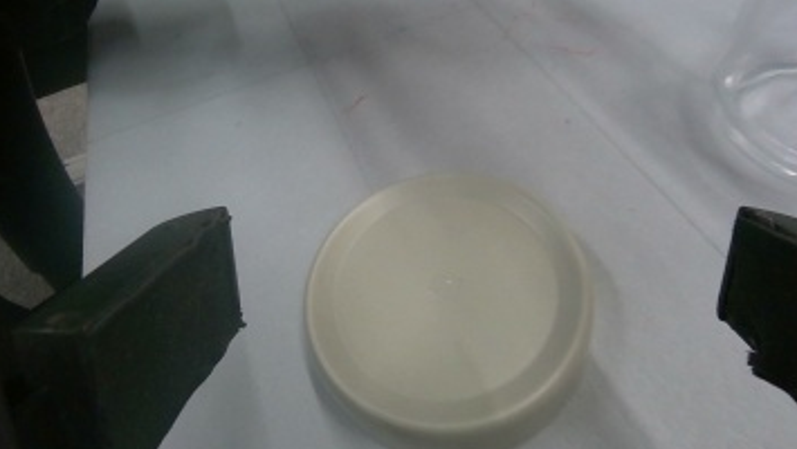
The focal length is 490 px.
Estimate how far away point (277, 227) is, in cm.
18.0
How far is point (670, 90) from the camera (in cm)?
20.4
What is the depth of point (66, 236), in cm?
39.0
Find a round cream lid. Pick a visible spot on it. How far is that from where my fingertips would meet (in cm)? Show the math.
Where the fingertips would meet: at (471, 223), depth ≈ 11.2 cm
Round cream lid: at (450, 308), depth ≈ 13.4 cm
Forward = object depth − fingertip depth = 13.4 − 11.2 = 2.2 cm
Right of the fingertips ≈ -0.4 cm
Down from the fingertips ≈ 2.5 cm
Straight-line distance = √(forward² + right² + down²) = √(2.2² + (-0.4)² + 2.5²) = 3.4 cm
